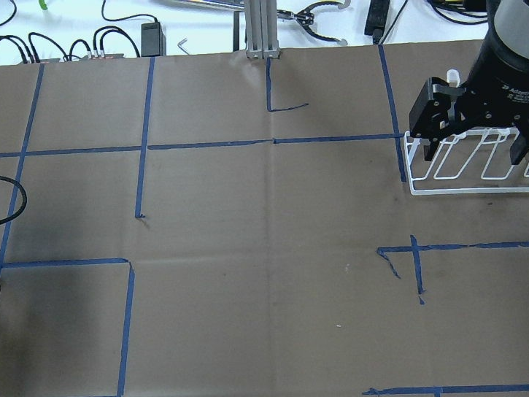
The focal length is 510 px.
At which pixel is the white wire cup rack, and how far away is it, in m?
(474, 162), 0.937 m
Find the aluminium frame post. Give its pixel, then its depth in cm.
(261, 41), 102.9 cm
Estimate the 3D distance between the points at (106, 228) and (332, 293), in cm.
42.1
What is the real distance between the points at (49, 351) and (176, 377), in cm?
21.6
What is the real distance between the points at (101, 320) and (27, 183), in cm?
33.3
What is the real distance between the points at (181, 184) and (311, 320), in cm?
35.6
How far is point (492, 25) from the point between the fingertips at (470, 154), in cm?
17.6
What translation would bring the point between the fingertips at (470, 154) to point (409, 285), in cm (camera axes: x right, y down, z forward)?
1.8, 15.7, 28.8
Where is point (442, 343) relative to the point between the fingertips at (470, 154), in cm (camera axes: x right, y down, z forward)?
5.8, 24.6, 24.7
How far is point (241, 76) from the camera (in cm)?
105.2
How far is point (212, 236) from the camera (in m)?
0.91
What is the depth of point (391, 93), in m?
1.01
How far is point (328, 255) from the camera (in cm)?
87.4
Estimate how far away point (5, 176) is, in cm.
98.0
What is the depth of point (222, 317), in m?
0.84
